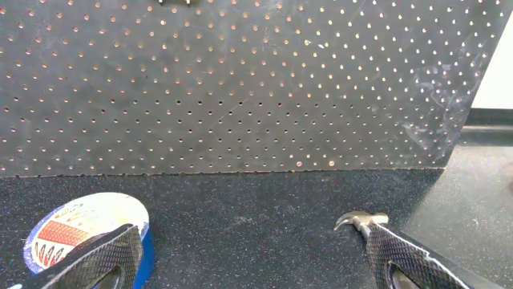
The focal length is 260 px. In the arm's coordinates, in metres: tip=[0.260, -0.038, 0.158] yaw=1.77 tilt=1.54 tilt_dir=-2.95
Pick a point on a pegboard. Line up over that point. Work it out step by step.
Pegboard: at (240, 88)
Spot straight below the gripper: below the image
Gap right in the image ≈ -0.021 m
Gap up in the image ≈ 0.247 m
Image right, in the arm's axes = (cos(yaw), sin(yaw)) = (cos(1.77), sin(1.77)) = (-0.198, 0.980)
Image up, in the arm's axes = (-sin(yaw), cos(yaw)) = (-0.980, -0.198)
Move = gap right × image right + gap up × image up = -0.021 × (-0.198, 0.980) + 0.247 × (-0.980, -0.198) = (-0.238, -0.069) m
New position = tip + move = (0.260, -0.038) + (-0.238, -0.069) = (0.022, -0.107) m
Length of the move = √((-0.238)² + (-0.069)²) = 0.248 m
Lined up before the move (within 0.02 m)? 0.248 ≥ 0.02, so no
